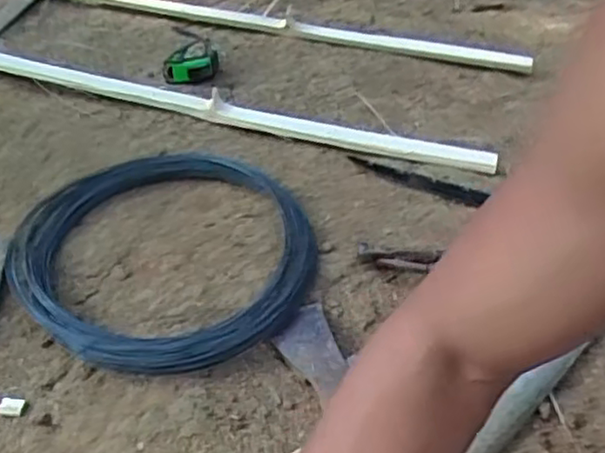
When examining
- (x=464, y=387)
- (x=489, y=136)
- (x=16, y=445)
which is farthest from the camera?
(x=489, y=136)

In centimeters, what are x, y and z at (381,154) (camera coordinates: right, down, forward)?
(10.0, -9.2, 89.1)

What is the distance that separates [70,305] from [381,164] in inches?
16.54

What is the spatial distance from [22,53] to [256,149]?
0.462 meters

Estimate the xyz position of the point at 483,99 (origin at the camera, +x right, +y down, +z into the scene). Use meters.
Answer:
(0.261, -0.184, 1.029)

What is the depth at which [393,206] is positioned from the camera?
32.35 inches

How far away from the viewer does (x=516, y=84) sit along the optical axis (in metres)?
1.067

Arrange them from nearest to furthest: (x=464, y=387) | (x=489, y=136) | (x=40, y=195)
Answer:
(x=464, y=387) → (x=40, y=195) → (x=489, y=136)

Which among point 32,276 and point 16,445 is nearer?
point 16,445

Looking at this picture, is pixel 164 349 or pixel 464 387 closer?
pixel 464 387

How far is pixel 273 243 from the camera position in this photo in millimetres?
771

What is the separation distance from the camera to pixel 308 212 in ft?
2.669

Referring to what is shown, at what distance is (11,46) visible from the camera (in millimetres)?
1100

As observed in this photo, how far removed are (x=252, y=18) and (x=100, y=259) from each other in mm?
566

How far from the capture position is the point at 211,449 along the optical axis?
1.931 ft

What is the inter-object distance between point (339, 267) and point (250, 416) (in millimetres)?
201

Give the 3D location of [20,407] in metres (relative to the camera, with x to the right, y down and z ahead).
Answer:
(-0.273, 0.175, 0.633)

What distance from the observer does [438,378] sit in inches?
14.98

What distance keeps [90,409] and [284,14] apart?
0.767 m

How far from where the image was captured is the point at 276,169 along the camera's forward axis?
0.878 meters

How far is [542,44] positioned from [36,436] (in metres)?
0.949

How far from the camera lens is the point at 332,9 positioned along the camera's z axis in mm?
1198
